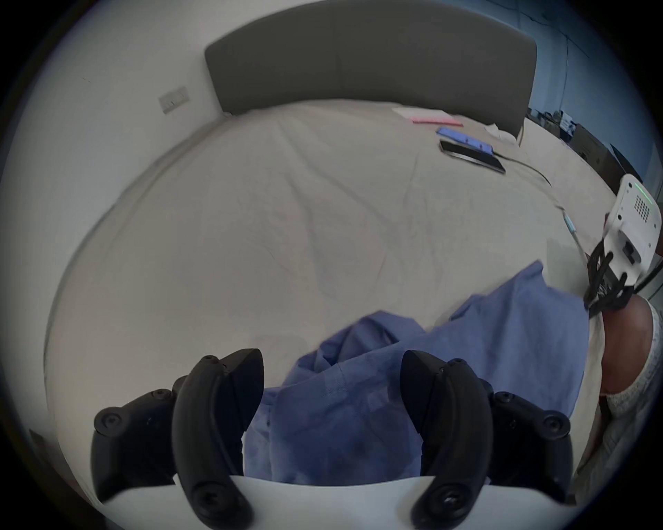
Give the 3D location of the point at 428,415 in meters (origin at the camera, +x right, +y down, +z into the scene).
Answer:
(0.043, 0.067, 0.064)

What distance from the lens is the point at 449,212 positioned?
21.6 cm

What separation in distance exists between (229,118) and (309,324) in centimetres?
104.4

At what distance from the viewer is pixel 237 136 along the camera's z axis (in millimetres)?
462

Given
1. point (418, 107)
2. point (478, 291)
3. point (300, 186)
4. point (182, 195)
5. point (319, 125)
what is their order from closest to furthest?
point (478, 291)
point (300, 186)
point (182, 195)
point (319, 125)
point (418, 107)

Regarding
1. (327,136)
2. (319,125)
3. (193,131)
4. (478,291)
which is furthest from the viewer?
(193,131)

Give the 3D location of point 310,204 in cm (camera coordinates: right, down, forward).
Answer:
(-2.6, -7.8, 24.1)

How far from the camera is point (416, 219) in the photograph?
8.35 inches

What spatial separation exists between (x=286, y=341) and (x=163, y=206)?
15.93 inches

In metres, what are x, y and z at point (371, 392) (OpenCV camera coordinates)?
(0.028, 0.090, 0.119)

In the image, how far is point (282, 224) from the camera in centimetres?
22.6

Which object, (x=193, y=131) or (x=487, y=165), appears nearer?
(x=487, y=165)

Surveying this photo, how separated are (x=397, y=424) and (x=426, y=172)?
329mm

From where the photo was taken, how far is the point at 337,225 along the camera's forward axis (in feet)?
0.71

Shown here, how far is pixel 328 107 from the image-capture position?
0.52m

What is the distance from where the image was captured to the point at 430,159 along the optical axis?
0.29m

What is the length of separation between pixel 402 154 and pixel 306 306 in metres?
0.31

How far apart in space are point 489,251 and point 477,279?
0.05 m

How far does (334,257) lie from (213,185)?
0.29 metres

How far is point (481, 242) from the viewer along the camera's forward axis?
0.618 feet

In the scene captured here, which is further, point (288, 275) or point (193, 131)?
point (193, 131)

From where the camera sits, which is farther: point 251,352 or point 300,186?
point 300,186

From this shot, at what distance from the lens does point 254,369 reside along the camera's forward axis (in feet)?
0.31
